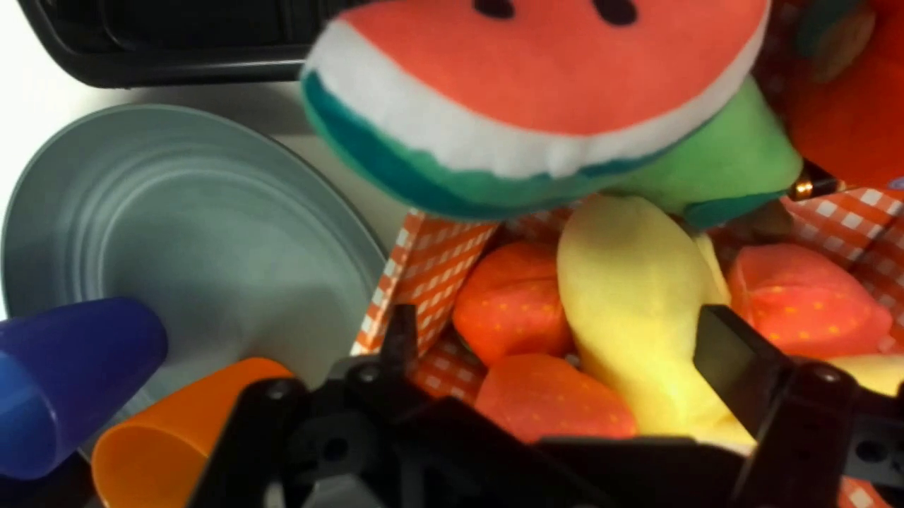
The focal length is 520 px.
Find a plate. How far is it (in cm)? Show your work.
Position in the image: (205, 233)
Endpoints: (63, 128), (266, 356)
Apparent span = sqrt((266 - 63)^2 + (356 - 128)^2) = 305 px
Actual span ≈ 15.2 cm
Depth = focal length * actual span / apparent span = 520 * 15.2 / 305 = 25.9 cm
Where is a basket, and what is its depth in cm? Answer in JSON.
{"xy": [441, 264], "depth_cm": 17.7}
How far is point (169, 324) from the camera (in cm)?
31.0
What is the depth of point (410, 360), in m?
0.13
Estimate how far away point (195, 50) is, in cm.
23.0
